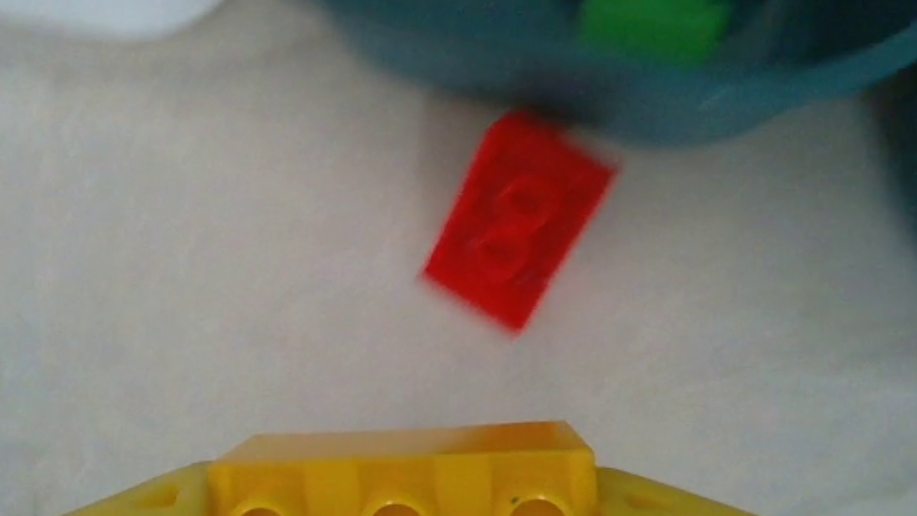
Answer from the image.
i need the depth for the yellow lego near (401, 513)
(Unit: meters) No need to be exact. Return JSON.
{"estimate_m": 0.07}
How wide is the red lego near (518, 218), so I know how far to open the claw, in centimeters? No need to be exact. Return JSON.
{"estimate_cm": 3}
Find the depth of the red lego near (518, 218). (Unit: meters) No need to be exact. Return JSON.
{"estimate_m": 0.16}
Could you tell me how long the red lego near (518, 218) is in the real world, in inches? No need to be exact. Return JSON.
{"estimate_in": 2}
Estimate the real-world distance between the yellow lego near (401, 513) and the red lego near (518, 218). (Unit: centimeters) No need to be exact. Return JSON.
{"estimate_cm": 10}
